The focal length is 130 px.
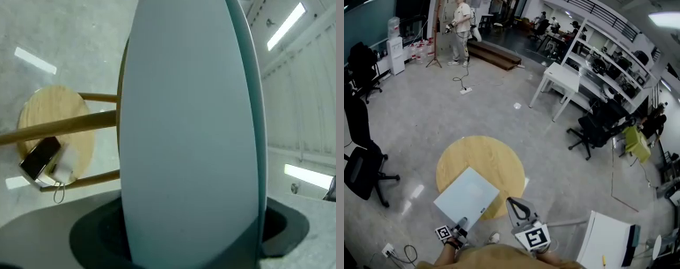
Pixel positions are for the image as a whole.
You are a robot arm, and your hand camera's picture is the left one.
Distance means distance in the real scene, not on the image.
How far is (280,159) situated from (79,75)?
3.914 m

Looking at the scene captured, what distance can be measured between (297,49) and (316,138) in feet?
5.638

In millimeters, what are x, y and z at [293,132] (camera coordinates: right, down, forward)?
(2611, 45, 2057)

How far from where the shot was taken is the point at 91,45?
95.7 centimetres

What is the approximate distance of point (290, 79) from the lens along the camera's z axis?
6.215 feet

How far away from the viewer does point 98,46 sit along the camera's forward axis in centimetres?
104.0

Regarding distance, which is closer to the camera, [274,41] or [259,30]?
[274,41]

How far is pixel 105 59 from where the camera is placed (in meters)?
1.181

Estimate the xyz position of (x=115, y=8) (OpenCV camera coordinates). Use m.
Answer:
(-0.716, -1.476, 1.181)

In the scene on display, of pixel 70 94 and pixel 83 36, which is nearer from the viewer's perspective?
pixel 70 94

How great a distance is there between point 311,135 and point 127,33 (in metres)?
3.501

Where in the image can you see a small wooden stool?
[55,129]

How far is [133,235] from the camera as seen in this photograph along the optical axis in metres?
0.112

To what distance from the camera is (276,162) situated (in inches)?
106.03

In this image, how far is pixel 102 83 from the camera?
1166 millimetres

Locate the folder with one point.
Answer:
(189, 112)

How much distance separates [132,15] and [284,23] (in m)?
2.653

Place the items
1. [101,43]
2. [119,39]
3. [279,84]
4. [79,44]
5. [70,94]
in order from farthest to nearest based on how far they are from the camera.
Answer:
[279,84]
[119,39]
[101,43]
[79,44]
[70,94]

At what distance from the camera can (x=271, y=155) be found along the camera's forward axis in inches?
113.72
